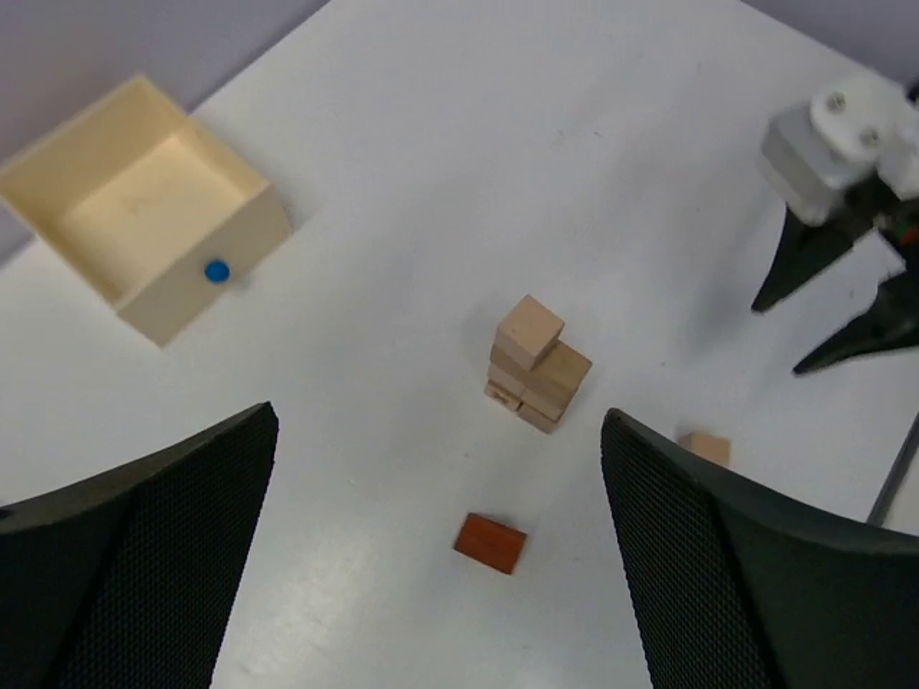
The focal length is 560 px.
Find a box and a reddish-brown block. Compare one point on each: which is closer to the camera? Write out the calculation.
Box: pixel (151, 208), depth: about 50.0 cm
Reddish-brown block: pixel (486, 541), depth: about 40.3 cm
Depths: 40.3 < 50.0
Closer: reddish-brown block
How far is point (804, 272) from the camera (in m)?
0.33
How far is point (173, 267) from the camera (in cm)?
41.2
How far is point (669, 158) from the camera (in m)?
0.55
